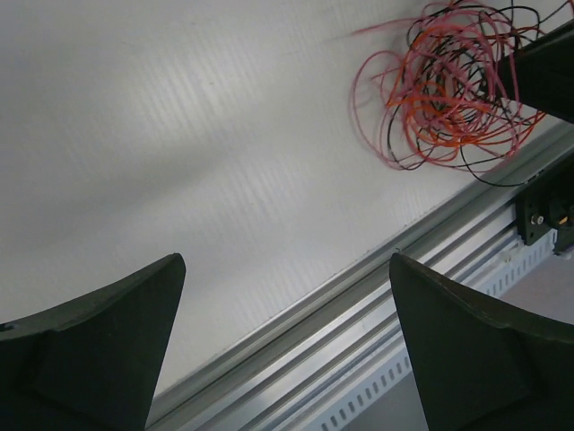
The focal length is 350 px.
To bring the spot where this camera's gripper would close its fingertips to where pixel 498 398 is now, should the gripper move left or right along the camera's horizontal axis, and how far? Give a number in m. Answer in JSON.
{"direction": "right", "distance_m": 0.048}

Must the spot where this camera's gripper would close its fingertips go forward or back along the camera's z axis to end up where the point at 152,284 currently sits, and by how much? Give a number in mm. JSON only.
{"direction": "back", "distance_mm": 33}

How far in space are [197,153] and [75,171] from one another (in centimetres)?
6.9

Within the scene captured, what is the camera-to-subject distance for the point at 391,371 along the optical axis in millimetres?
368

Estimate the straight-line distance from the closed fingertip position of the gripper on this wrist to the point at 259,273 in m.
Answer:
0.12

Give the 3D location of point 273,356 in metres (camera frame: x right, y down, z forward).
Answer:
(-0.002, 0.110, 0.297)

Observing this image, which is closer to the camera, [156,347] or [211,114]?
[156,347]

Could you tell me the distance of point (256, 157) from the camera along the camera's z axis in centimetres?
23.7

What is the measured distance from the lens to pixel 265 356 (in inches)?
11.56

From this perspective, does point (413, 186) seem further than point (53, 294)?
Yes

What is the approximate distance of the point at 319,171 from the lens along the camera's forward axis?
0.26m

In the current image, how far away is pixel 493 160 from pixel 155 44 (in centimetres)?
32.7

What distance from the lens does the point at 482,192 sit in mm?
350

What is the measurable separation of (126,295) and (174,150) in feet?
0.44

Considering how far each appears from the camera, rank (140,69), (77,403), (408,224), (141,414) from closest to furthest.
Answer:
(77,403), (141,414), (140,69), (408,224)

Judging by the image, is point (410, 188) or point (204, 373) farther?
point (410, 188)

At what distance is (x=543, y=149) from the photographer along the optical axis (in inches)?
14.63

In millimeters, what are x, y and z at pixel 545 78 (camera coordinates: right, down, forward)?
(172, -95, 211)

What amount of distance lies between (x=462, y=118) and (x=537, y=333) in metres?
0.26

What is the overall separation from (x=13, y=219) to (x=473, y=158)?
0.37m

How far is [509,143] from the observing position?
0.34m

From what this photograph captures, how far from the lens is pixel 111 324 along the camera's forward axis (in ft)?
0.30

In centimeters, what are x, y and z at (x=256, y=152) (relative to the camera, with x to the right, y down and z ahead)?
(-1.4, -5.2, 23.6)

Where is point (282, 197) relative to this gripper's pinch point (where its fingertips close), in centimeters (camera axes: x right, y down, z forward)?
(0.6, -4.0, 10.5)

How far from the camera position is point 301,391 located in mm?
322

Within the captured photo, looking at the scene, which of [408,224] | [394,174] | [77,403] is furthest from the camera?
[408,224]

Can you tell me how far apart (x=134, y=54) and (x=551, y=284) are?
54.8 centimetres
